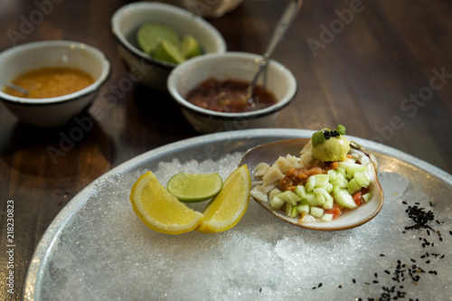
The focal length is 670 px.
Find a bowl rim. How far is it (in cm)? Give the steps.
Position in the image: (225, 114)
Opposite edges: (167, 86), (297, 90)
Size in pixels = √((297 − 167)² + (90 − 86)²) = 130 px
Real size ≈ 13.8 cm
Depth = focal length × real size ÷ size in pixels = 670 × 13.8 ÷ 130 = 71.1 cm
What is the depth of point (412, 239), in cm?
59.9
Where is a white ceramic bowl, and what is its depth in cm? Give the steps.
Position in the image: (230, 72)
Opposite edges: (168, 89), (296, 90)
Size in pixels = √((296 − 168)² + (90 − 89)²) = 128 px
Real size ≈ 14.4 cm
Depth = focal length × real size ÷ size in pixels = 670 × 14.4 ÷ 128 = 75.4 cm
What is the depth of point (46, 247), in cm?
56.5
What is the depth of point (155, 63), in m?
0.782
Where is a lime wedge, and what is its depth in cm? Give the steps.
Position in the image: (194, 186)
Opposite edges: (166, 187), (221, 184)
Size in pixels = √((221 − 166)² + (187 − 184)²) = 55 px
Real size ≈ 5.0 cm
Depth = focal length × real size ÷ size in pixels = 670 × 5.0 ÷ 55 = 60.9 cm
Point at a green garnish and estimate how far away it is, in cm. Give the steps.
Position in the image: (326, 135)
Opposite edges: (311, 140), (344, 127)
Size in pixels = √((344 − 311)² + (140 − 127)²) = 35 px
Real size ≈ 3.2 cm
Depth = focal length × real size ÷ size in pixels = 670 × 3.2 ÷ 35 = 61.3 cm
